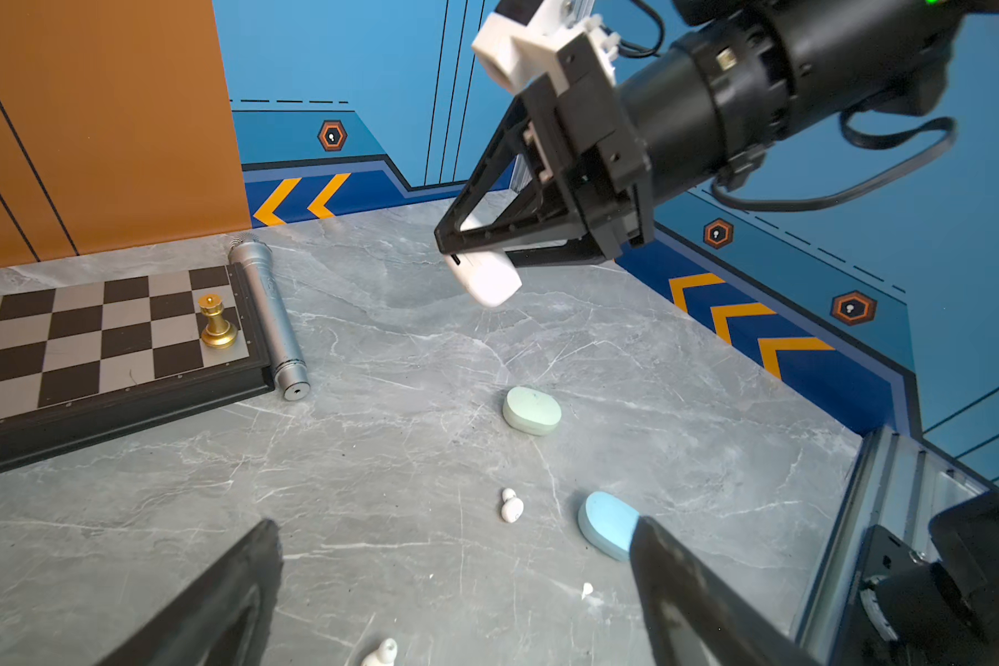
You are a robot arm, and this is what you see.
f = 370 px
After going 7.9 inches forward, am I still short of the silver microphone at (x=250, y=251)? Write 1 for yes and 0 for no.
1
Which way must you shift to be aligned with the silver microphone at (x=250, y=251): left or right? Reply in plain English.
From what I can see, left.
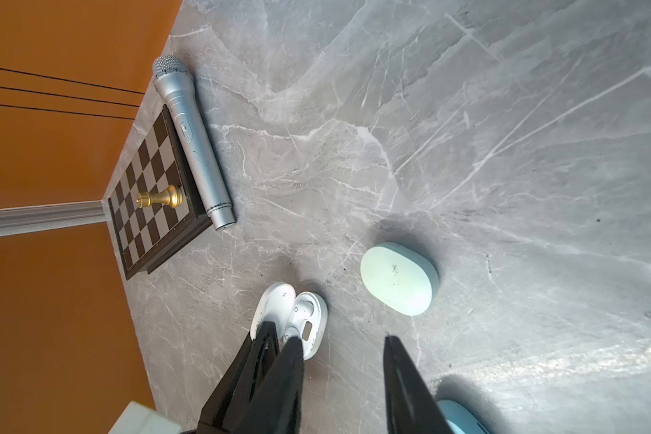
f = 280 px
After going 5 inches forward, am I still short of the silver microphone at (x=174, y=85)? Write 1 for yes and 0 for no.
1
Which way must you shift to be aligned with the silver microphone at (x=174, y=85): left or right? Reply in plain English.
From what I can see, left.
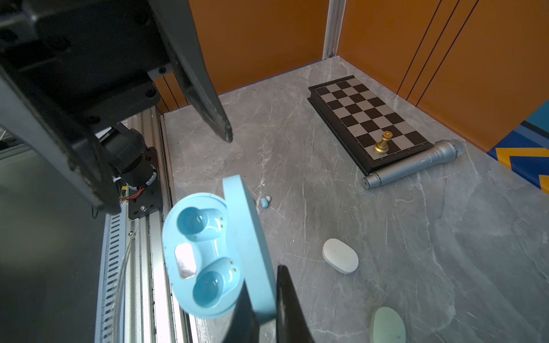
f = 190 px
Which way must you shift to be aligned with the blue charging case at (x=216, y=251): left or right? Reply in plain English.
From what I can see, left.
